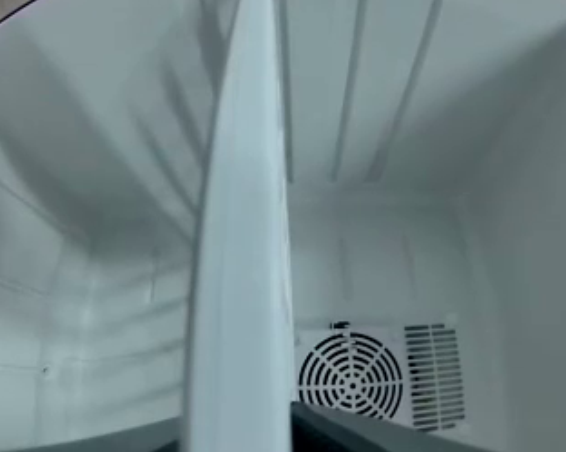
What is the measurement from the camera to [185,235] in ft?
0.791

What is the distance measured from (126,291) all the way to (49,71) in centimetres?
17.9

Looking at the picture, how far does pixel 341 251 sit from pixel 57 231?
0.819 ft

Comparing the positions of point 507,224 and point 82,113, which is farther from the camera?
point 507,224

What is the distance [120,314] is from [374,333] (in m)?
0.216

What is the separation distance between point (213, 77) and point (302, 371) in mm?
203

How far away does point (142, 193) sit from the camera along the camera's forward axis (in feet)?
0.724

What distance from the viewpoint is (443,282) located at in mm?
217

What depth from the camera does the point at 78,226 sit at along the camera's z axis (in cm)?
21.9

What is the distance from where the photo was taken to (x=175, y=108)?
160mm

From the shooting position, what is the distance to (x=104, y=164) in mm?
187

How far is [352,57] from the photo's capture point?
15.1 centimetres

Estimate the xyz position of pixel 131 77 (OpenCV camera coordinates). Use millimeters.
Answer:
(-83, -87, 138)

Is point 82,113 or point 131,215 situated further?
point 131,215

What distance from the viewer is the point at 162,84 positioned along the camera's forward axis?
0.479ft

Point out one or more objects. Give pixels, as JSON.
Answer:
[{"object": "shelf", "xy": [243, 216]}]

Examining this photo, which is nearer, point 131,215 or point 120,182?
point 120,182

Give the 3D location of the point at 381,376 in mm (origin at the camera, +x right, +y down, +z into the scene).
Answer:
(76, 110, 179)
